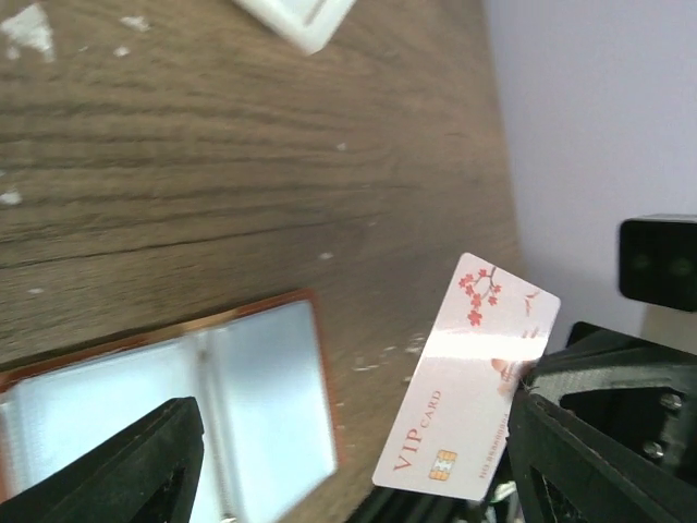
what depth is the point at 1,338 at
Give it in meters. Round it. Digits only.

0.13

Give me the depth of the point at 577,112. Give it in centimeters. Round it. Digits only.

63

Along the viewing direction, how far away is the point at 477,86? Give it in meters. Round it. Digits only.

0.56

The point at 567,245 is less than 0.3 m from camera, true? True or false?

False.

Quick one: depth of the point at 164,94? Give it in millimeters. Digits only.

182

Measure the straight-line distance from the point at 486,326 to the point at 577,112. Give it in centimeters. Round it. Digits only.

60

